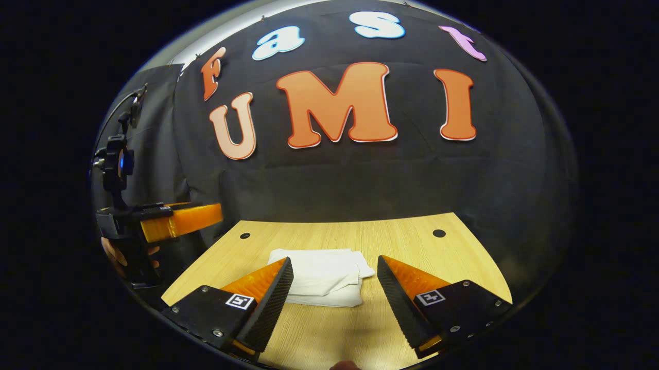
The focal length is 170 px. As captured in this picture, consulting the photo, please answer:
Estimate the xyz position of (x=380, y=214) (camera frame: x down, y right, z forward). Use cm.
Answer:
(11.5, 20.0, 63.0)

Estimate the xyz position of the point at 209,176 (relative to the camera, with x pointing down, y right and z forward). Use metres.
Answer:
(-0.068, -0.566, 0.608)

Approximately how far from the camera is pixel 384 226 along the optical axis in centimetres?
60.9

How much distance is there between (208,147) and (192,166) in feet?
0.448

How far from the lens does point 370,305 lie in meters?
0.278

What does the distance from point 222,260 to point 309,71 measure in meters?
0.799

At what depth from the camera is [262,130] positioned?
19.63 inches

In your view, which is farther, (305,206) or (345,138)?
(305,206)

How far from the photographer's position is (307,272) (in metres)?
0.403

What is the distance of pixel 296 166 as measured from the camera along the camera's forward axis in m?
0.556

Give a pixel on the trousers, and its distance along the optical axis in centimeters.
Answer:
(322, 276), 38.1 centimeters

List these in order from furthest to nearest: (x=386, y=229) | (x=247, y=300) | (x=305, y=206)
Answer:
1. (x=305, y=206)
2. (x=386, y=229)
3. (x=247, y=300)

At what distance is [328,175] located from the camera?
0.560 meters

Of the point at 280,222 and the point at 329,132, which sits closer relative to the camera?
the point at 329,132

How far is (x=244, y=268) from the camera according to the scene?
1.413 ft

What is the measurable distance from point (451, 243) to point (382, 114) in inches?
20.73

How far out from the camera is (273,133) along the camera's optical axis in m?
0.500

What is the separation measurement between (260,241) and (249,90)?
2.144ft
